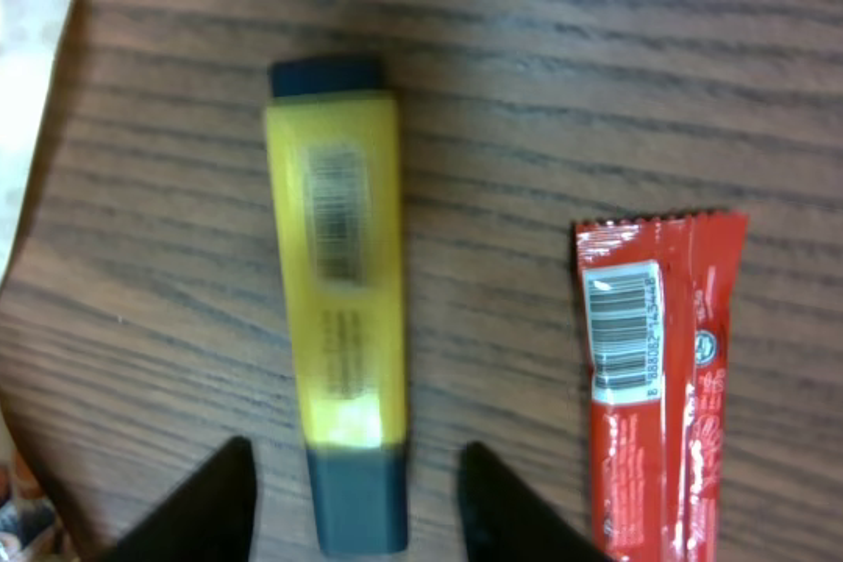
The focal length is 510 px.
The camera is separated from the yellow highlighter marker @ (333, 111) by 86 mm.
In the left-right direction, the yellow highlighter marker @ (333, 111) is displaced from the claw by 5 mm to the left.
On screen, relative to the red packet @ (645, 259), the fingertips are lower.
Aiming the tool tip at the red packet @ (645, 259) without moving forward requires 61 mm to the right and 30 mm up.
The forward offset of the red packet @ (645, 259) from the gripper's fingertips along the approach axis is 29 mm.
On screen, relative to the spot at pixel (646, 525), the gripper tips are higher.
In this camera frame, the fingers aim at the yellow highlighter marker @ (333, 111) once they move up.
